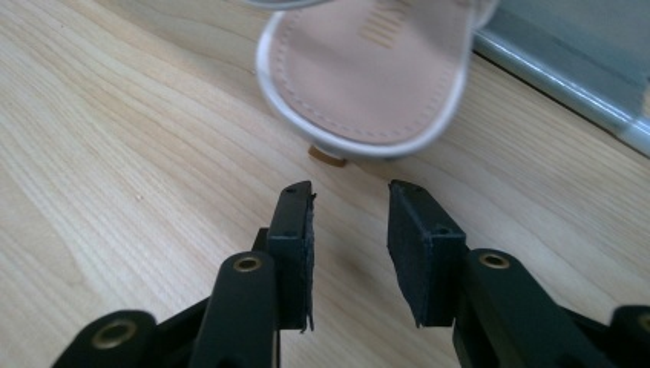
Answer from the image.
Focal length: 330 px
Give me the range from the camera to pixel 36,353. -> 123 mm
Please estimate how far pixel 115,238 lies from pixel 494,59. -> 182 mm
Please report the distance between the lens and pixel 115,238. -> 135 mm
What's the camera depth reading for pixel 131,141? -> 147 mm
Camera distance of pixel 494,59? -> 152 mm
What depth would a depth sensor at the camera report for pixel 430,224? -> 75 mm
